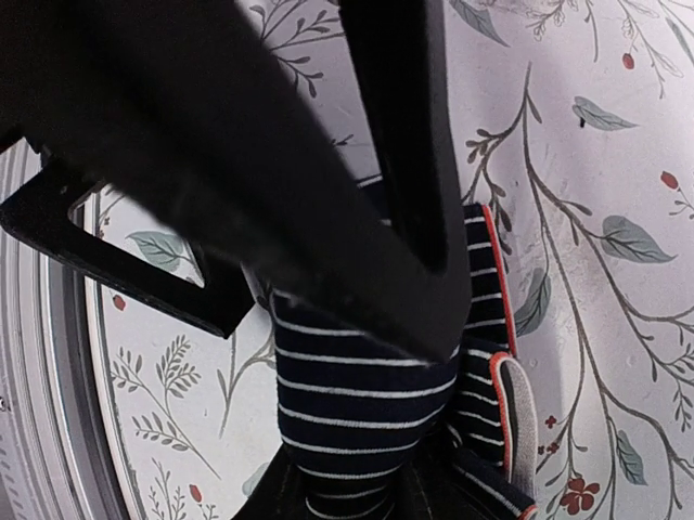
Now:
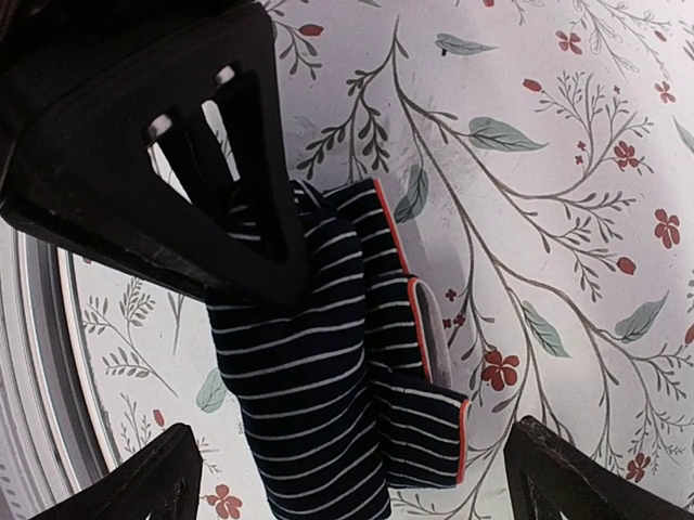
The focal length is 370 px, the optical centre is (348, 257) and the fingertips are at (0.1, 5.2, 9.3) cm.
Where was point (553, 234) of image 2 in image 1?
[663, 361]
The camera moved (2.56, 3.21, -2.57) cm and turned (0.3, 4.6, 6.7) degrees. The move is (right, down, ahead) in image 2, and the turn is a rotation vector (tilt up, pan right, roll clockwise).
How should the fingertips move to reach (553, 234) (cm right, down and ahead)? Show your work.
Same point in image 1: (663, 361)
Lens distortion: too large to triangulate
Depth by eye ≈ 12.4 cm
Right of the camera ≈ 7.7 cm
Down from the camera ≈ -0.9 cm
From the fingertips = (right, down, depth) - fingertips = (7.7, -0.9, 12.4) - (0.1, 5.2, 9.3) = (7.6, -6.1, 3.1) cm
Between the fingers? no
